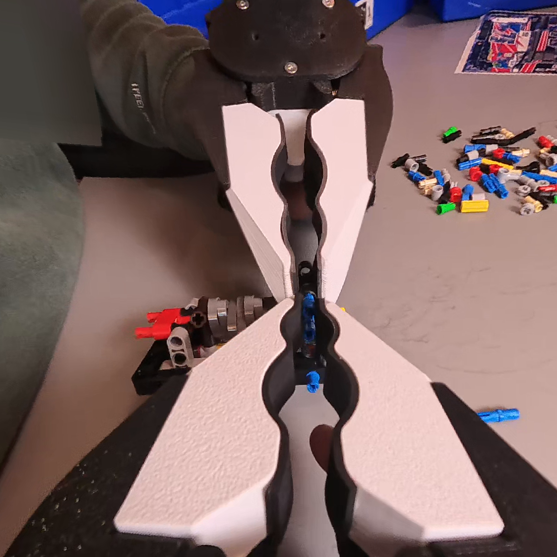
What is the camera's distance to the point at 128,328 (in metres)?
0.246

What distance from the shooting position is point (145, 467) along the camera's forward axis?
0.071 metres

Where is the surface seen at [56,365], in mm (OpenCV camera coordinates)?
(-125, 53, 235)

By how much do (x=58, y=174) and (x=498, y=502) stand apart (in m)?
0.354

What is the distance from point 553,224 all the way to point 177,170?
0.286 meters

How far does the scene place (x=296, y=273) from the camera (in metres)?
0.166

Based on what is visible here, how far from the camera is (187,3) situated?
1.779 ft

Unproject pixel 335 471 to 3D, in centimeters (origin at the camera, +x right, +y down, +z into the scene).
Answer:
(1.1, 3.7, 6.9)

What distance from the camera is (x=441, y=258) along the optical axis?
24.0cm

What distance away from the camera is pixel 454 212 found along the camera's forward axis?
0.268m

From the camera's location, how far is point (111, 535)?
59 mm

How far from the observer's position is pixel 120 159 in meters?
0.373

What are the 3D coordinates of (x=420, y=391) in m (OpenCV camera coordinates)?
(0.033, 0.026, 0.085)

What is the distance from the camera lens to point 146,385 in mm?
171
